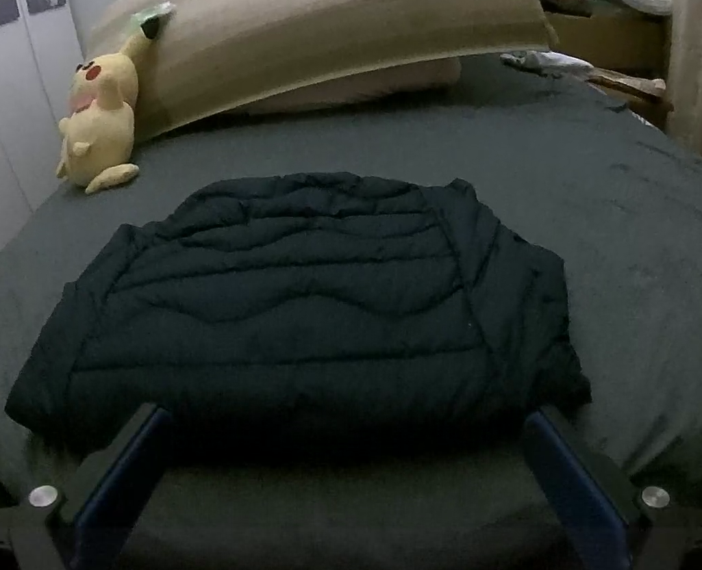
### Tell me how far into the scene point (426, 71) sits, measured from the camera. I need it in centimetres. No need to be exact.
87 cm

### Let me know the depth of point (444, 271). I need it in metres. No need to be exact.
0.33 m

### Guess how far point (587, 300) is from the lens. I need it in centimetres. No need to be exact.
37 cm

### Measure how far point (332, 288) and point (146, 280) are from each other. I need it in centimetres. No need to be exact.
18 cm

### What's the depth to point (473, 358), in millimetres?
274 mm

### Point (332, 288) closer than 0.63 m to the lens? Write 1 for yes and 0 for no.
1

